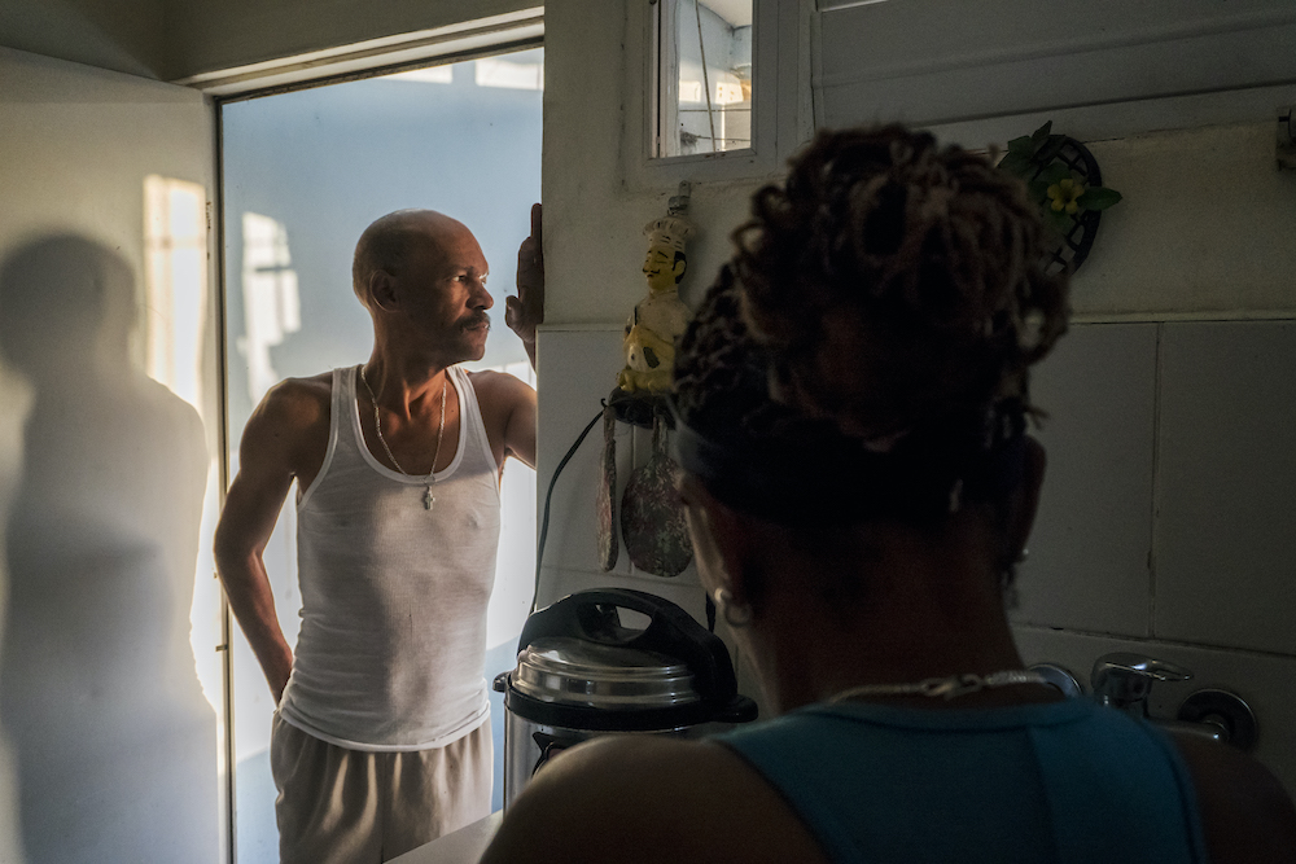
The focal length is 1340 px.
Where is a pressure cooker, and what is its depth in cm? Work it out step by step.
Pixel: (611, 679)
Edge pixels: (504, 702), (727, 653)
Apparent size = sqrt((727 - 504)**2 + (702 - 653)**2) = 228 px
Real size ~ 28.1 cm
Depth = focal length * real size / apparent size = 1340 * 28.1 / 228 = 165.1 cm
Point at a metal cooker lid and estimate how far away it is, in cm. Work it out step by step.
Pixel: (601, 675)
Edge pixels: (517, 666), (692, 685)
Apparent size = sqrt((692 - 517)**2 + (685 - 666)**2) = 176 px
Real size ~ 21.3 cm
Depth = focal length * real size / apparent size = 1340 * 21.3 / 176 = 162.2 cm
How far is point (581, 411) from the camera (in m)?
2.198
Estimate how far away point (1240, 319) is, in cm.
163.7
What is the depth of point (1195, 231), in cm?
169.6
